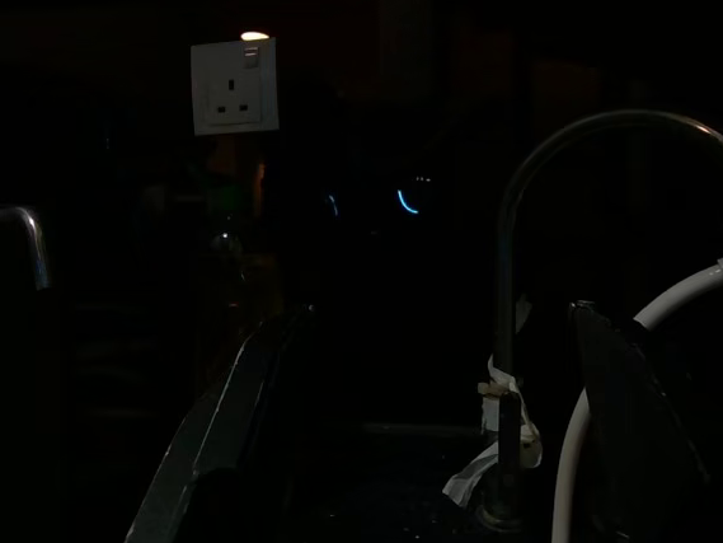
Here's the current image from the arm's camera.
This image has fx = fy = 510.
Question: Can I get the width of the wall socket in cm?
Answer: 7.9

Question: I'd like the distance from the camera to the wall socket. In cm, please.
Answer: 45.7

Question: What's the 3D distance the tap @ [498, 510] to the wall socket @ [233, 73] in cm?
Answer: 42.0

